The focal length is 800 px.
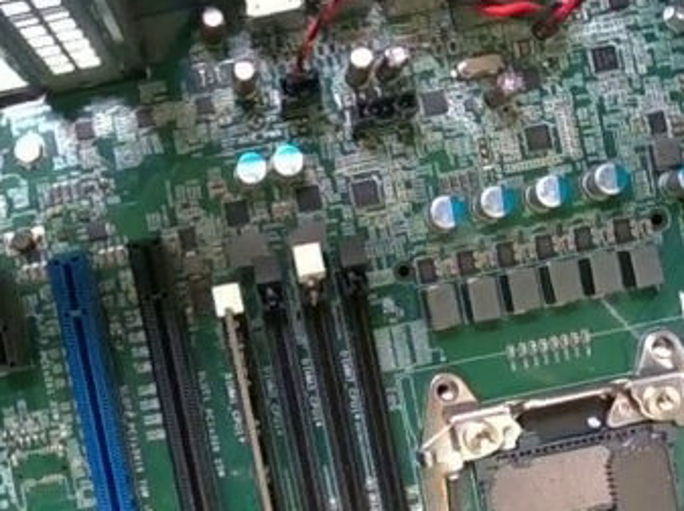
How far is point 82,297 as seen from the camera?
0.628 ft

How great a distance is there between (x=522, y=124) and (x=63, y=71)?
4.60 inches

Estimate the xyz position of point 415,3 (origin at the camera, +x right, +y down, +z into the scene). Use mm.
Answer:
(17, -62, 208)

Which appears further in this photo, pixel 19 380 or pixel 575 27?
pixel 575 27

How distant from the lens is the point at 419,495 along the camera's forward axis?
20.6cm

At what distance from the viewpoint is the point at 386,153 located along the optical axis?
213 mm

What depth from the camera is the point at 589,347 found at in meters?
0.214

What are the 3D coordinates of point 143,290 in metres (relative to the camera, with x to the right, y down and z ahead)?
(-0.049, 0.009, 0.193)

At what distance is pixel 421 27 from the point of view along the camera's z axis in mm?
216

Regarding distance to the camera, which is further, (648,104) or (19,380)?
(648,104)

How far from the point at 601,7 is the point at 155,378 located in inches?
5.86

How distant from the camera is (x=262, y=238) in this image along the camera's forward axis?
203 millimetres

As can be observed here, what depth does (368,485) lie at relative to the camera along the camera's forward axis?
204 mm

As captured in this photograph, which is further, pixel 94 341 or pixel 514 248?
pixel 514 248

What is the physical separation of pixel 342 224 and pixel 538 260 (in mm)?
52

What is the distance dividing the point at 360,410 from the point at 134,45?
0.353ft

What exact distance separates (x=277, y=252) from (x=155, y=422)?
0.178 feet

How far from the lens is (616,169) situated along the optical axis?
20.9cm

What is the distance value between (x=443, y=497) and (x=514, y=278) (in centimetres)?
5.9

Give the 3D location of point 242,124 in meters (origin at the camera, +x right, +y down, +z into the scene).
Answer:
(-0.026, -0.034, 0.210)

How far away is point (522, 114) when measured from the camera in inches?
8.55
